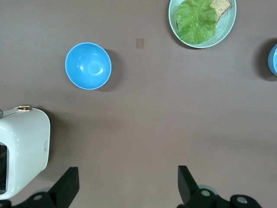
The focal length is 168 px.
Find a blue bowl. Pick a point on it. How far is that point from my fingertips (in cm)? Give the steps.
Where the fingertips would meet: at (129, 169), depth ≈ 16.4 cm
Blue bowl: at (88, 66), depth ≈ 52.5 cm
Forward = object depth - fingertip depth = 52.5 - 16.4 = 36.1 cm
Right of the fingertips ≈ -15.2 cm
Down from the fingertips ≈ -18.6 cm
Straight-line distance = sqrt(forward^2 + right^2 + down^2) = sqrt(36.1^2 + (-15.2)^2 + (-18.6)^2) = 43.4 cm
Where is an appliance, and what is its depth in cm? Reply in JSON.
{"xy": [24, 147], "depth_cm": 44.4}
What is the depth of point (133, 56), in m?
0.530
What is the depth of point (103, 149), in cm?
59.1
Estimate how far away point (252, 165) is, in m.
0.601
